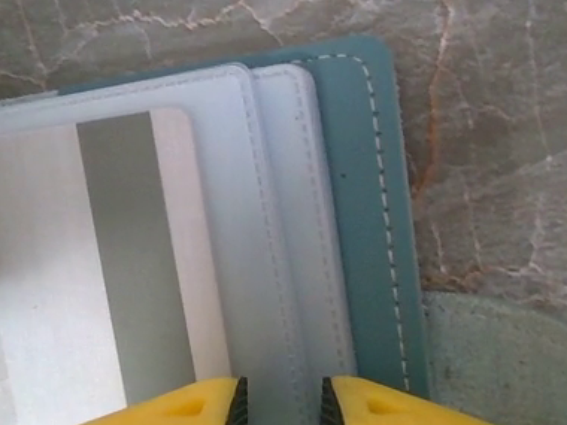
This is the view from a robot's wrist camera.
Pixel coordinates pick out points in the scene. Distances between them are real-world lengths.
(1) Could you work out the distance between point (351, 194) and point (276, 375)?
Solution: 3.1 cm
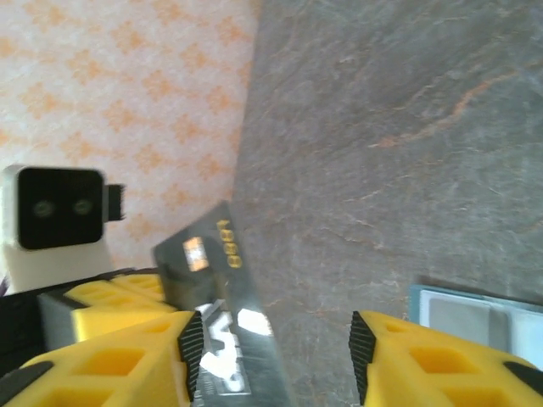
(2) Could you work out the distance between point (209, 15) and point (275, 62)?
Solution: 21.4 cm
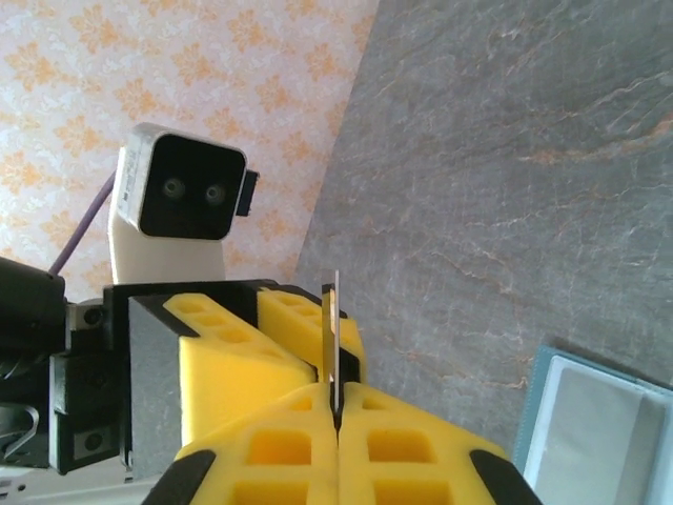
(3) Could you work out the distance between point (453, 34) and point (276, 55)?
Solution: 30.6 cm
